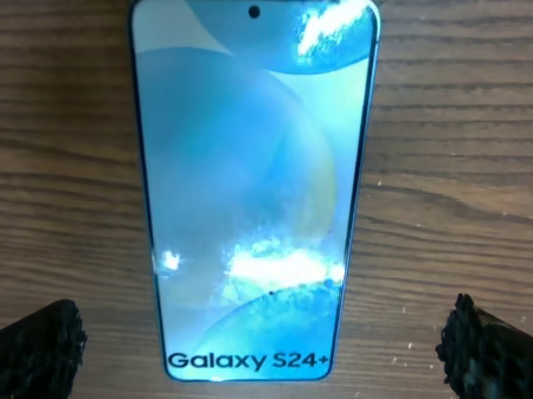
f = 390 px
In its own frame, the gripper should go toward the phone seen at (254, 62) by zero centimetres to the left and five centimetres up.
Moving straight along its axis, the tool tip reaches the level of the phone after five centimetres.
